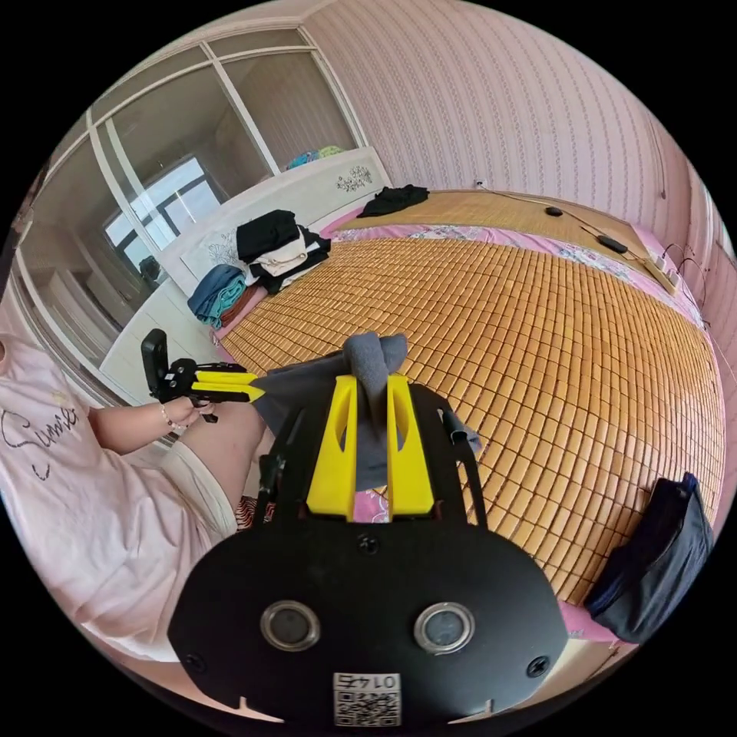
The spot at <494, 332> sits 0.399m from the camera.
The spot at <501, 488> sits 0.243m from the camera.
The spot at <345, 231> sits 1.179m from the camera.
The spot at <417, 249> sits 0.717m from the camera.
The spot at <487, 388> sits 0.336m from the camera.
